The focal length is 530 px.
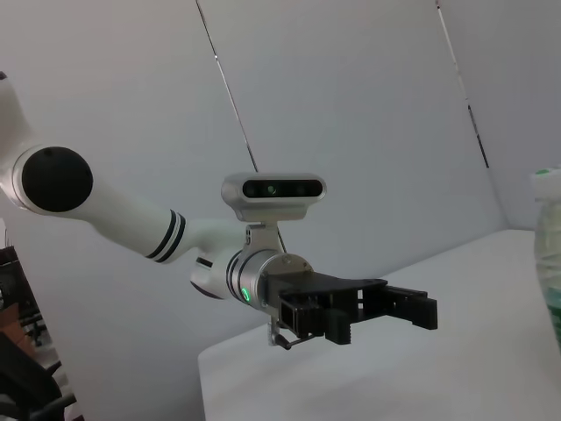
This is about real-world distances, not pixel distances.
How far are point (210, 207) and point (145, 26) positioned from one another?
12.19 inches

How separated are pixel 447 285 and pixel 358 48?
42.6 cm

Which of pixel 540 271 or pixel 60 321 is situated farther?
pixel 60 321

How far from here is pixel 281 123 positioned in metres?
0.909

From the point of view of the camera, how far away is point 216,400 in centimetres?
64.6

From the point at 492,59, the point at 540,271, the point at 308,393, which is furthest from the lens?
the point at 492,59

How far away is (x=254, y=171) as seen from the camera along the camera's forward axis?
0.907m

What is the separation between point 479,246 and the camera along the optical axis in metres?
0.941

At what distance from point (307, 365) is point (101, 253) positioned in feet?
1.351

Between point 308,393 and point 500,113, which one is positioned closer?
point 308,393

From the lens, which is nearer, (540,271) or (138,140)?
(540,271)

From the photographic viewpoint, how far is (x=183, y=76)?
2.877 feet

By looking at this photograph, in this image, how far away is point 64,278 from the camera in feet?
2.839

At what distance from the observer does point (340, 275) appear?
0.950 meters

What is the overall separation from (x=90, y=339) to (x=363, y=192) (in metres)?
0.523

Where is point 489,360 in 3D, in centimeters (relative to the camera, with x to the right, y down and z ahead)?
(19.7, 14.5, 51.9)

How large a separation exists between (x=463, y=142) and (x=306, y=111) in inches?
11.50

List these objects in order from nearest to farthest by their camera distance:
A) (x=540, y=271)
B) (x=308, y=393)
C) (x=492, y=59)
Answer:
(x=540, y=271) < (x=308, y=393) < (x=492, y=59)

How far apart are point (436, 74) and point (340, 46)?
17.9 centimetres

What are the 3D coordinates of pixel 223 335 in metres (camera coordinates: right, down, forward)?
(-0.107, 0.213, 0.915)

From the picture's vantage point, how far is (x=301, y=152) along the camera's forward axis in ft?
3.016

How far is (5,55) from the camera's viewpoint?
826 mm

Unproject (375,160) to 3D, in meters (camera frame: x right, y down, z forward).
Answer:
(0.158, -0.090, 0.941)
